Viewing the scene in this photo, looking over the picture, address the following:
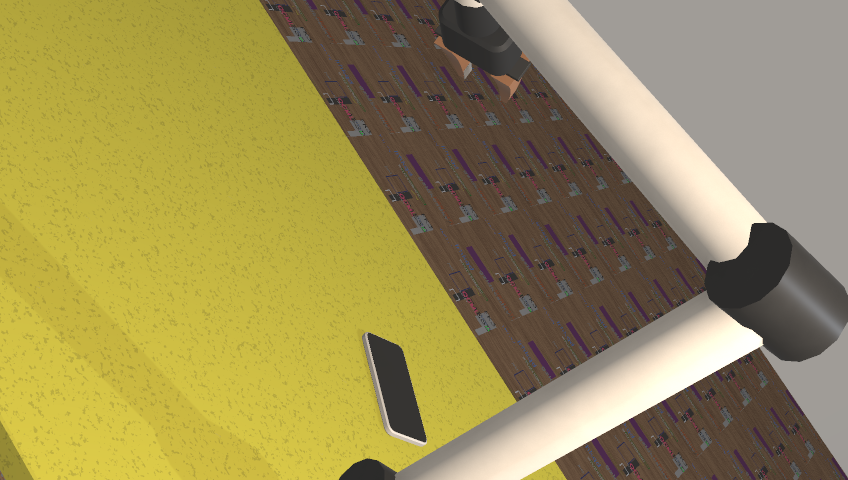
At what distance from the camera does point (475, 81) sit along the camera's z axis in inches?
192.88

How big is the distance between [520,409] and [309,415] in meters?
0.342

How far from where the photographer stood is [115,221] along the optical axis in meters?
1.311

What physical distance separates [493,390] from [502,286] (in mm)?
2297

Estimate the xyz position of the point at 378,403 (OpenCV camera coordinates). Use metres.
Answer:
(-0.052, 0.185, 1.488)

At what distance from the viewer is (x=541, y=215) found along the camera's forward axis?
462.4 centimetres

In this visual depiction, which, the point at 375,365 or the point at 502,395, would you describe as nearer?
the point at 375,365

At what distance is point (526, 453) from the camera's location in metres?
1.095

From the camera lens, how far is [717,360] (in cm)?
101.7

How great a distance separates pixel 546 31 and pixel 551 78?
4.0cm

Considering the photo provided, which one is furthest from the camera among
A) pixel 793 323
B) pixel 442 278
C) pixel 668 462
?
pixel 668 462

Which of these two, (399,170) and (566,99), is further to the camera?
(399,170)

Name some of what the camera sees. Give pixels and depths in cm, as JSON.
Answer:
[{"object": "phone", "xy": [394, 390], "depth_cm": 151.8}]

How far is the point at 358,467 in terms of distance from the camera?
3.932 feet

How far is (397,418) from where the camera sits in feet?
4.883

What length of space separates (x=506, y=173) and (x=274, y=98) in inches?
114.64

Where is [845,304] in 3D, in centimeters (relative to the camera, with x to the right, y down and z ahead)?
(32.1, 4.9, 100.1)

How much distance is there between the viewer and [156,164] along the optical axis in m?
1.425
